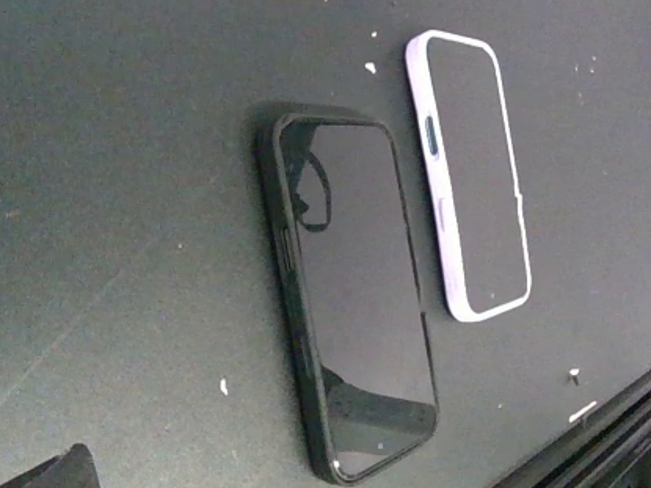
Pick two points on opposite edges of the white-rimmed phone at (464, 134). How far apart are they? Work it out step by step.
Actual size ≈ 15.2 cm
Edge pixels: (447, 33), (495, 314)
Size in pixels = sqrt((495 - 447)^2 + (314 - 33)^2) = 285 px
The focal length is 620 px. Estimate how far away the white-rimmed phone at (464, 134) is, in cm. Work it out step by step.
Distance = focal length * actual size / size in pixels = 620 * 15.2 / 285 = 33.1 cm
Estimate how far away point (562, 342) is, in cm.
42.0
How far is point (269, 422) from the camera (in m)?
0.234
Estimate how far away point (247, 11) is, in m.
0.242
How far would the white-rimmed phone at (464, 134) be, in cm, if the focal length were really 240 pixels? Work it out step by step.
Distance = focal length * actual size / size in pixels = 240 * 15.2 / 285 = 12.8 cm
